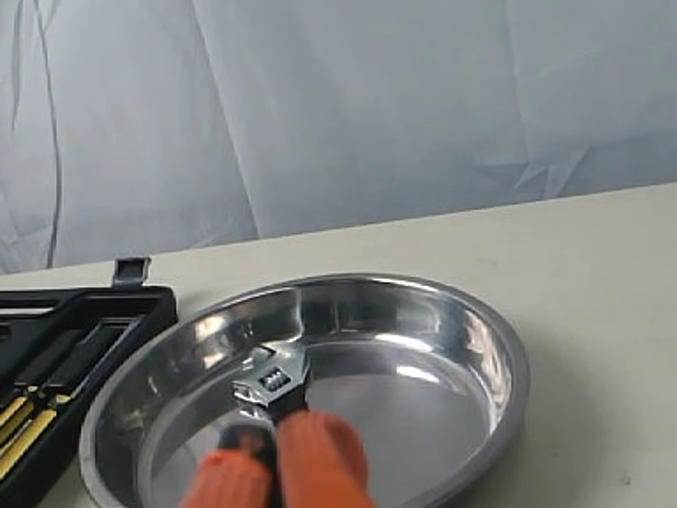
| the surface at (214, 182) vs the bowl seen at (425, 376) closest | bowl seen at (425, 376) |
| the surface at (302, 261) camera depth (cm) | 68.7 |
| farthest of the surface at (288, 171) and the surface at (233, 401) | surface at (288, 171) |
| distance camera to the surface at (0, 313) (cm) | 69.0 |
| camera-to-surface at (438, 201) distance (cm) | 77.0 |
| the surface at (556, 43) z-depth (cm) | 69.9 |
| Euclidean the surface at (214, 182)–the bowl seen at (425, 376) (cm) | 34.2 |
